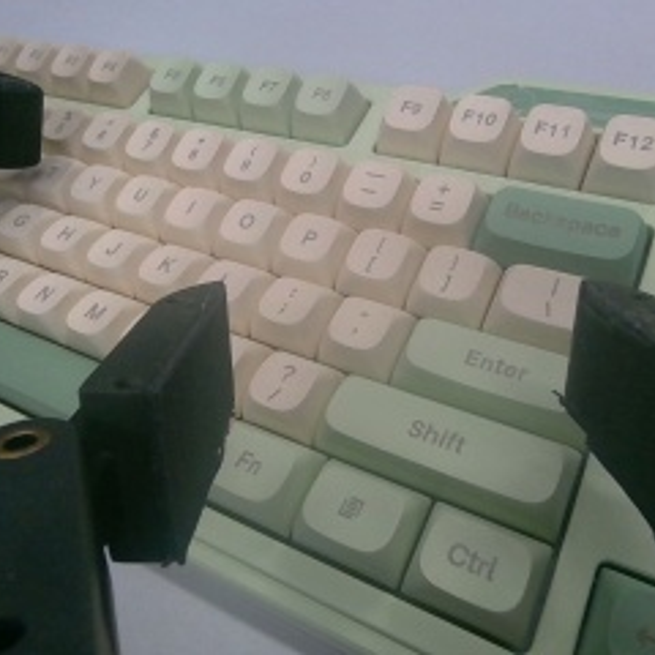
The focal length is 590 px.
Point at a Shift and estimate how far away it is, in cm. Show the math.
Position in the image: (440, 438)
Endpoints: (323, 415), (569, 497)
Apparent span = √((569 - 323)² + (497 - 415)²) = 259 px
Physical span ≈ 4.8 cm
Depth = focal length × physical span / apparent span = 590 × 4.8 / 259 = 10.9 cm
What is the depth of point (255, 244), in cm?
15.0
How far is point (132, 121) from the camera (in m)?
0.185
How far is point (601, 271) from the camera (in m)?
0.127
